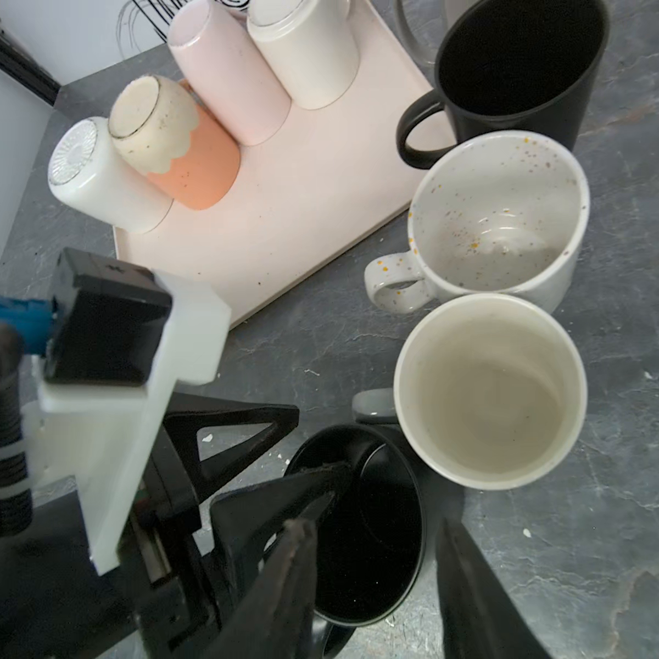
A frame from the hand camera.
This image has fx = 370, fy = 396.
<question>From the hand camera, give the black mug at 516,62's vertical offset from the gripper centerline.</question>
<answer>up 4.9 in</answer>
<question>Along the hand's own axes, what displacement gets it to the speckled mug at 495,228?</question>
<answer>right 3.7 in, up 1.0 in, forward 8.5 in</answer>
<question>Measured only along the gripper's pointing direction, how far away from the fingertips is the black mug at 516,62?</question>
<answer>9.2 in</answer>
